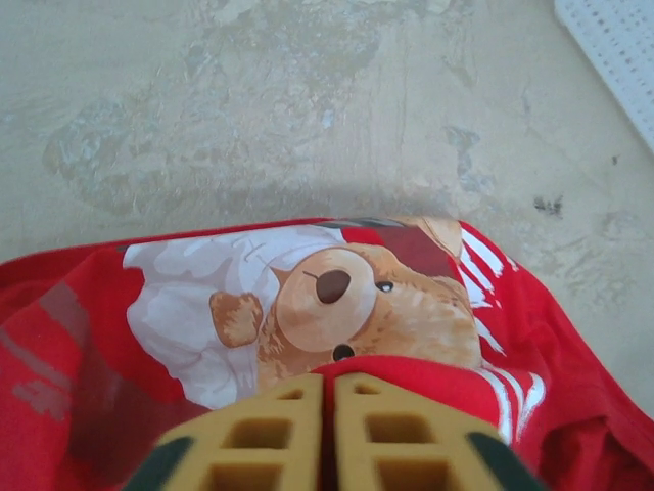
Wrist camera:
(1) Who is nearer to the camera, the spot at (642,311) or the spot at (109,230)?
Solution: spot at (109,230)
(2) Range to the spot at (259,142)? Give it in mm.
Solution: 267
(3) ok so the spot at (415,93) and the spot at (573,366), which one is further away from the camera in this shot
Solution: spot at (415,93)
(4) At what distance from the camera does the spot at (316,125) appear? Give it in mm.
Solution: 282
